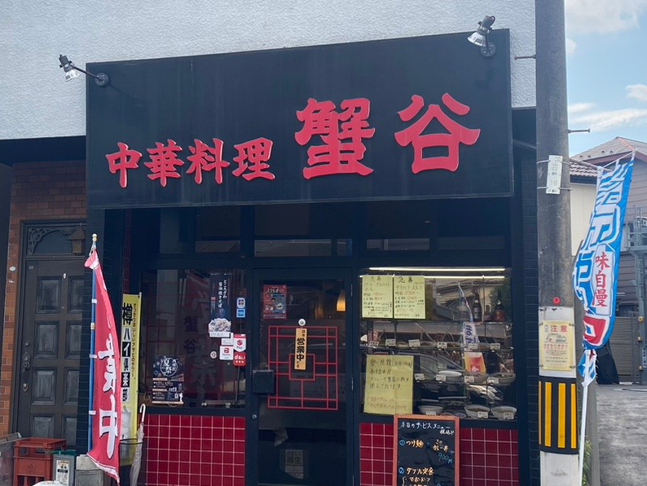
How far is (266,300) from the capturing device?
8767 millimetres

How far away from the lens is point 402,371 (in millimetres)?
8450

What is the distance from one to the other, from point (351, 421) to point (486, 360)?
4.67 feet

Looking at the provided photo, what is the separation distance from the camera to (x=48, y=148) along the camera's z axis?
891 centimetres

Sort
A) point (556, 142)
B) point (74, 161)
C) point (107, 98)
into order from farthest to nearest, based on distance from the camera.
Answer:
point (74, 161), point (107, 98), point (556, 142)

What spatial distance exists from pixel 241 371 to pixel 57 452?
2040 millimetres

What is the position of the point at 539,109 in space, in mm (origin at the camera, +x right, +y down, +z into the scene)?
(1585, -987, 6488)

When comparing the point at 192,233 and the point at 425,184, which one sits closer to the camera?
the point at 425,184

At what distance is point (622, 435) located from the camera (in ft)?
39.8

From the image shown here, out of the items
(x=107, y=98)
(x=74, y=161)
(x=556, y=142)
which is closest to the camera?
(x=556, y=142)

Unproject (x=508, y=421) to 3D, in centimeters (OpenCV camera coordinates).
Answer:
(168, 164, 812)

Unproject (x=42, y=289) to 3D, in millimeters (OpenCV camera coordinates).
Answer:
(-3315, 548, 9832)

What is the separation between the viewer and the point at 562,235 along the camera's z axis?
249 inches

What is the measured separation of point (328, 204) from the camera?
8.77 m

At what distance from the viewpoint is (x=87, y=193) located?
8.19 m

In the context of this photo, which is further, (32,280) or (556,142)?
(32,280)

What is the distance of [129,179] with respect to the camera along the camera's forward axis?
8.04 m

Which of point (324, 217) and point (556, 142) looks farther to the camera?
point (324, 217)

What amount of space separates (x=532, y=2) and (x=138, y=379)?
520 centimetres

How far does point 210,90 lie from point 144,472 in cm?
394

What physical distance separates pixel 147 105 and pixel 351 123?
1987 millimetres

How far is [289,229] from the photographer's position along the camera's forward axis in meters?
8.80

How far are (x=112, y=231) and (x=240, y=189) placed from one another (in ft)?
5.30
